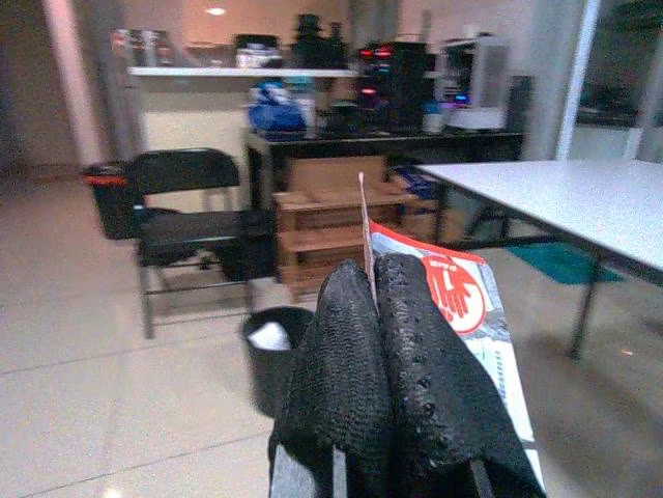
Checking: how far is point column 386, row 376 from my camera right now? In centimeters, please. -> I'd say 6.4 centimeters.
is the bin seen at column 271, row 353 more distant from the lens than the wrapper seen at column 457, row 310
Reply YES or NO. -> YES
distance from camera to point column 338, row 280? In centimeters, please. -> Close to 8.9 centimeters.
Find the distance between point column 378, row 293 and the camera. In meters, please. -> Its depth is about 0.089 meters.
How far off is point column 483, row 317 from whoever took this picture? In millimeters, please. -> It's 119 millimeters away.
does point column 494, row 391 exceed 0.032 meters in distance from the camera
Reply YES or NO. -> YES
